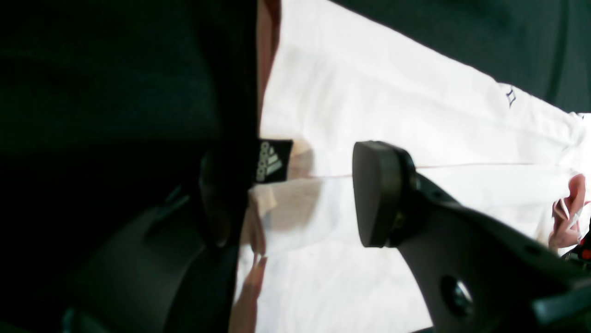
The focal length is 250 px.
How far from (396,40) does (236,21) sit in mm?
91

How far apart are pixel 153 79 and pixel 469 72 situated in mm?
193

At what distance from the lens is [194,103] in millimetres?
99

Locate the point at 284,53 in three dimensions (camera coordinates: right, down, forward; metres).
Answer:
(-0.007, -0.051, 0.111)

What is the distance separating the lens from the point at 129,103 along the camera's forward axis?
0.294ft

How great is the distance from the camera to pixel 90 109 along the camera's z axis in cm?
8.5

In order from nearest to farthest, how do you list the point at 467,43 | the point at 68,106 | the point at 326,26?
the point at 68,106 → the point at 326,26 → the point at 467,43

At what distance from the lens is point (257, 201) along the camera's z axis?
0.11 meters

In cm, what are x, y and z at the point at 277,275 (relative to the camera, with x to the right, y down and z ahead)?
(-1.1, 5.1, 12.0)

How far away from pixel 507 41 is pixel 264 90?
20.4cm

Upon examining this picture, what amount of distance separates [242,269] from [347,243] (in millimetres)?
56

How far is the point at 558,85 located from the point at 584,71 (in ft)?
0.20

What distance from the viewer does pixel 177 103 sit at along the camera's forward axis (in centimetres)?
9.6

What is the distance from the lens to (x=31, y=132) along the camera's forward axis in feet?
0.26

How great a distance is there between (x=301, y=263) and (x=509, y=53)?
8.93 inches

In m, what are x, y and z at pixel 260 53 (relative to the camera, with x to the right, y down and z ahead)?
(-0.017, -0.049, 0.107)

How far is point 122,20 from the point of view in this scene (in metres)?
0.08

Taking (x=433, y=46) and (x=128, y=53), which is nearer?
(x=128, y=53)

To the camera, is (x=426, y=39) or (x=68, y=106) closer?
(x=68, y=106)

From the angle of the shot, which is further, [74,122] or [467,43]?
[467,43]

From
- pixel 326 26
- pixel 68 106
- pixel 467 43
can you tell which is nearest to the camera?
pixel 68 106

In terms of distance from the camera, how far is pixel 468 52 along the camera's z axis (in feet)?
0.57

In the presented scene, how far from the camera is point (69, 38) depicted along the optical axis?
79mm
